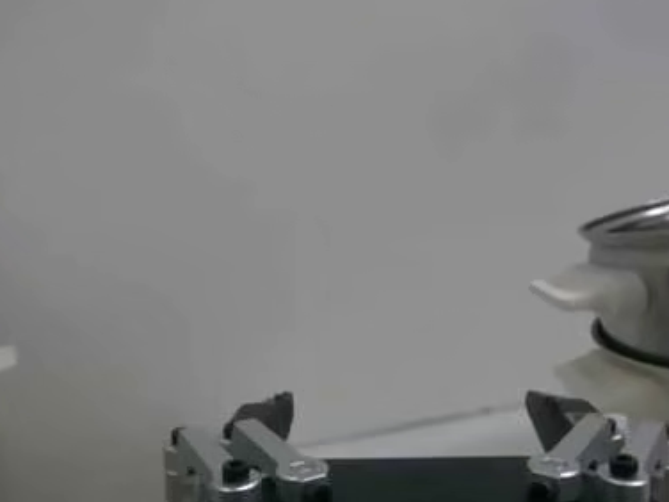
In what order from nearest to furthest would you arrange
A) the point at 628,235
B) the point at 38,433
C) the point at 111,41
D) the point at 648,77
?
1. the point at 628,235
2. the point at 648,77
3. the point at 111,41
4. the point at 38,433

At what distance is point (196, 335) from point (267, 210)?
173 millimetres

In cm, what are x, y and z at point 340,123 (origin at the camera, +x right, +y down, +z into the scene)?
(0.9, -14.3, 66.7)

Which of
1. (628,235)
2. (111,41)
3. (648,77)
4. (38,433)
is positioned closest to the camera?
(628,235)

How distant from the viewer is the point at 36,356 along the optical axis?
2.404 ft

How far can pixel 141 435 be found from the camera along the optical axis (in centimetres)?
73.3

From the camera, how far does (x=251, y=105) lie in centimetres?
67.4

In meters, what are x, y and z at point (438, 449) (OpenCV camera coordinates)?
(0.113, 0.213, 0.616)

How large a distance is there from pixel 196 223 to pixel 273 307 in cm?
13.1

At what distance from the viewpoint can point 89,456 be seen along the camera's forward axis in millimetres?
743

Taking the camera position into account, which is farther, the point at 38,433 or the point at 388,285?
the point at 38,433

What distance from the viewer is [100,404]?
733 millimetres

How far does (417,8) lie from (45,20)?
16.40 inches

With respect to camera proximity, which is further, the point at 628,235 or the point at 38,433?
the point at 38,433

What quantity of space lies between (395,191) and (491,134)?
126 mm

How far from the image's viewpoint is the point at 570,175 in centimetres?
64.6

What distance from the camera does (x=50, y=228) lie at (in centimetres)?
71.2

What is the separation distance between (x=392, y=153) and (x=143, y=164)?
0.941ft

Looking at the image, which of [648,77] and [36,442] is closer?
[648,77]

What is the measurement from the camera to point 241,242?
0.694 metres

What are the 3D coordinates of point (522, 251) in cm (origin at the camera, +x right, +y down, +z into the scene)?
(21.8, 0.1, 66.2)

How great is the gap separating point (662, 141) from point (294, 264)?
1.449 feet

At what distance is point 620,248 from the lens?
12.00 inches
